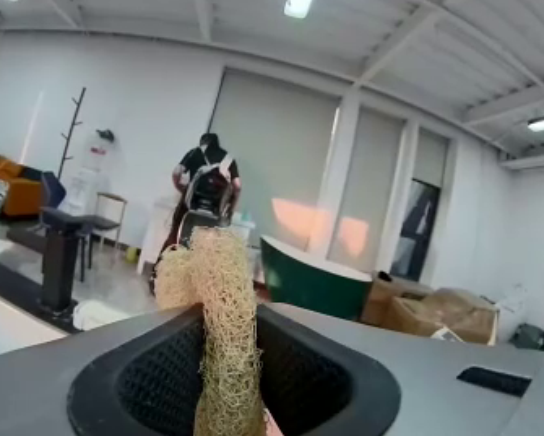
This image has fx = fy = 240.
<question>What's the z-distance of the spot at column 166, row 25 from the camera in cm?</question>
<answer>230 centimetres</answer>
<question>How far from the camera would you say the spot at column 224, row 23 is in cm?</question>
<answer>229 centimetres</answer>
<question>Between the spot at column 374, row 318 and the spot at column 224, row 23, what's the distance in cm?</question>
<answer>369 centimetres</answer>
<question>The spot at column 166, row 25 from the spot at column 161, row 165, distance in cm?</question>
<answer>181 centimetres</answer>
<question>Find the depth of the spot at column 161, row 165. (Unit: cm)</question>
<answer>262 centimetres</answer>
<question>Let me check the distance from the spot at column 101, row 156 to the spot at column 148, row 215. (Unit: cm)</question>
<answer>90 centimetres</answer>
